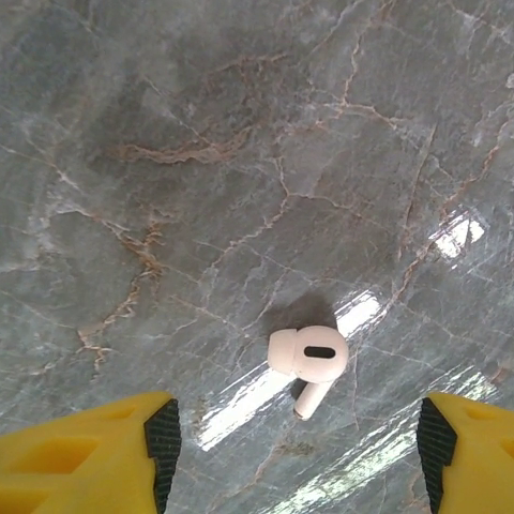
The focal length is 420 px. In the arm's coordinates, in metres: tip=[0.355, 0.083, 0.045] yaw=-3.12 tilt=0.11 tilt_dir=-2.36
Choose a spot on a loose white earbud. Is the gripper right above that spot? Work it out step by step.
Loose white earbud: at (308, 359)
Where the gripper would land: (292, 358)
Offset right in the picture ≈ 0.004 m
Offset up in the picture ≈ 0.001 m
Picture right, in the arm's axes = (cos(yaw), sin(yaw)) = (cos(-3.12), sin(-3.12)) = (-1.000, -0.022)
Picture up, in the arm's axes = (-sin(yaw), cos(yaw)) = (0.022, -1.000)
Move = offset right × picture right + offset up × picture up = 0.004 × (-1.000, -0.022) + 0.001 × (0.022, -1.000) = (-0.004, -0.001) m
New position = tip + move = (0.355, 0.083) + (-0.004, -0.001) = (0.351, 0.082) m
Length of the move = √((-0.004)² + (-0.001)²) = 0.004 m
Lined up (within 0.02 m)? 0.004 < 0.02, so yes
